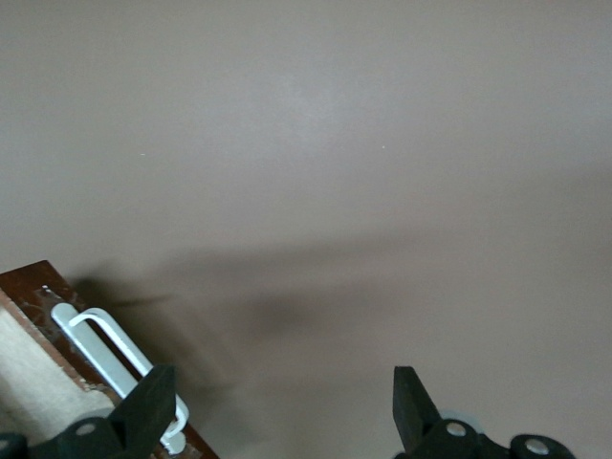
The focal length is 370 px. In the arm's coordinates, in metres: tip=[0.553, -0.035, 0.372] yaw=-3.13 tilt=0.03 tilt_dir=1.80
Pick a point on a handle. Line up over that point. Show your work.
Handle: pixel (100, 344)
Going straight down, the gripper lands at: (296, 220)
Gap right in the picture ≈ -0.206 m
Gap up in the picture ≈ -0.107 m
Picture right, in the arm's axes = (cos(yaw), sin(yaw)) = (cos(-3.13), sin(-3.13)) = (-1.000, -0.012)
Picture up, in the arm's axes = (-sin(yaw), cos(yaw)) = (0.012, -1.000)
Move = gap right × picture right + gap up × picture up = -0.206 × (-1.000, -0.012) + (-0.107) × (0.012, -1.000) = (0.205, 0.109) m
Goal = tip + move = (0.553, -0.035) + (0.205, 0.109) = (0.758, 0.074) m
Length of the move = √(0.205² + 0.109²) = 0.232 m
Lined up before moving (within 0.02 m)? 0.232 ≥ 0.02, so no
